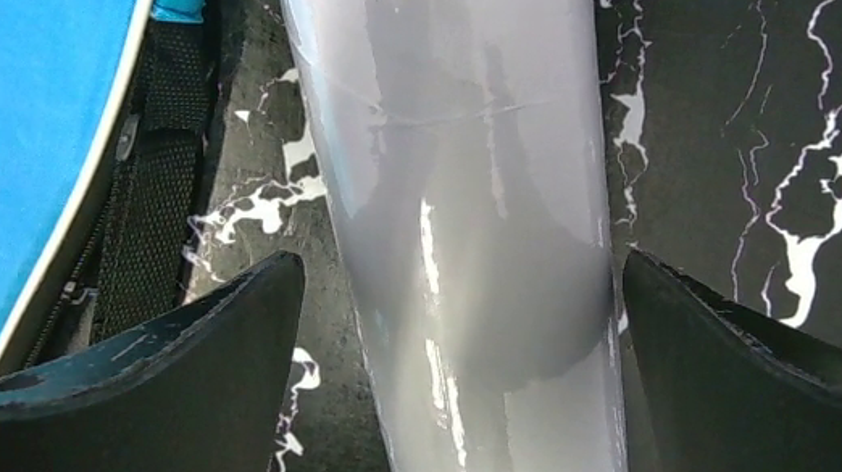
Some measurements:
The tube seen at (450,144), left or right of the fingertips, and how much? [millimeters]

left by 2 millimeters

